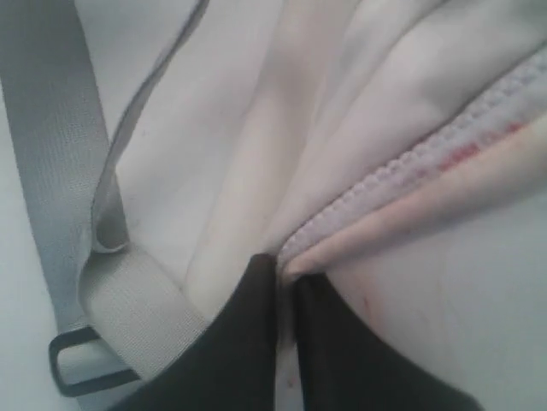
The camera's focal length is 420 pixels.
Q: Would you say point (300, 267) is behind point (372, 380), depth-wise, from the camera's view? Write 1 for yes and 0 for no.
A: 1
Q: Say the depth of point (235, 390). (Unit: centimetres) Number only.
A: 6.2
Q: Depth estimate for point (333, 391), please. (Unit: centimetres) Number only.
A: 6.0
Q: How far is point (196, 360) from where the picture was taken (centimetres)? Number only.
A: 7.1
